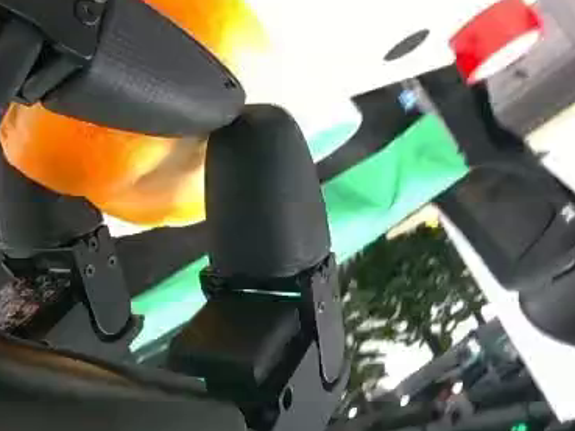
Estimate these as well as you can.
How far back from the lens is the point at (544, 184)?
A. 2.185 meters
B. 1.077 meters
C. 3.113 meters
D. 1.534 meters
D.
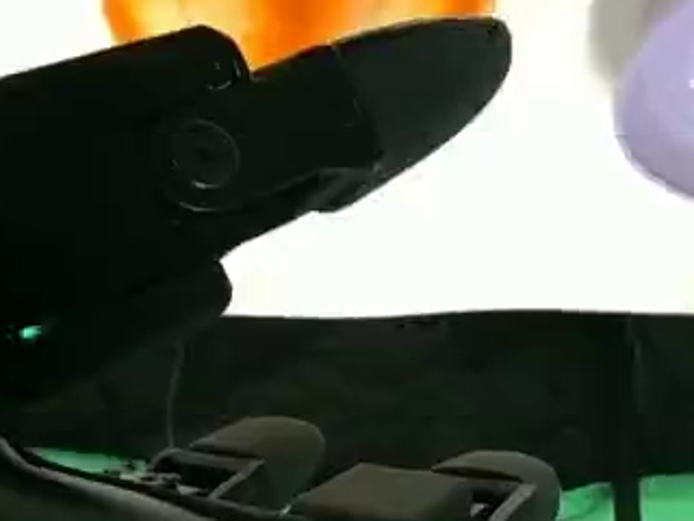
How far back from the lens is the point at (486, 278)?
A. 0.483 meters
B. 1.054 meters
A.
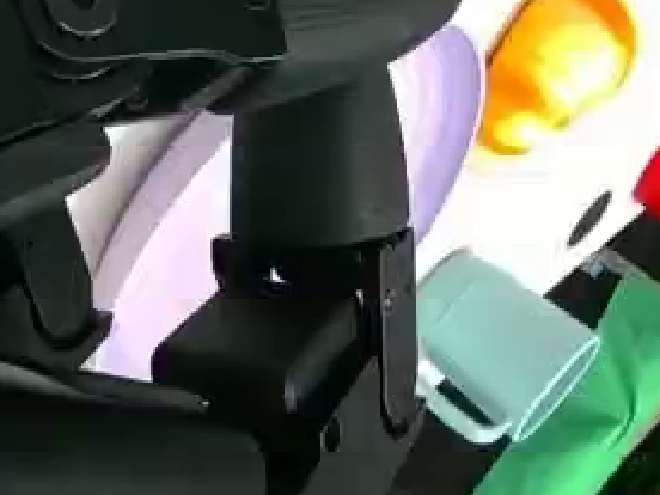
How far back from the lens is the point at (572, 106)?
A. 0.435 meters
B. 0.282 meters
A.
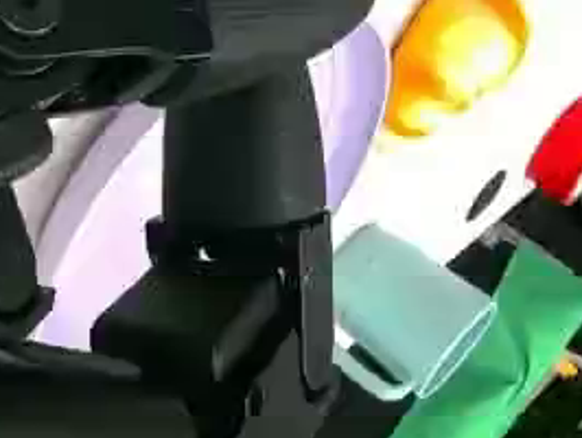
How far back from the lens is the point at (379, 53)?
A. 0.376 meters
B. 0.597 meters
A.
